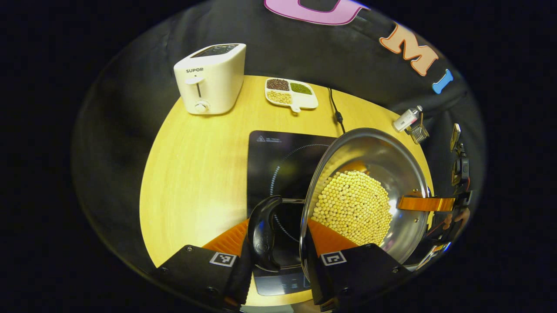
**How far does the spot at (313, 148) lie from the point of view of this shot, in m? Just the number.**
0.237

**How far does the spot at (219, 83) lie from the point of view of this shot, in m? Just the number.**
0.206

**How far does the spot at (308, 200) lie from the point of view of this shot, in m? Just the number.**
0.109

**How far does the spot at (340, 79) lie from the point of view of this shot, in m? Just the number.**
0.403

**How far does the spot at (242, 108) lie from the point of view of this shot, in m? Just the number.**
0.317

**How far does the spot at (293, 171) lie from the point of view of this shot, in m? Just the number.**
0.211

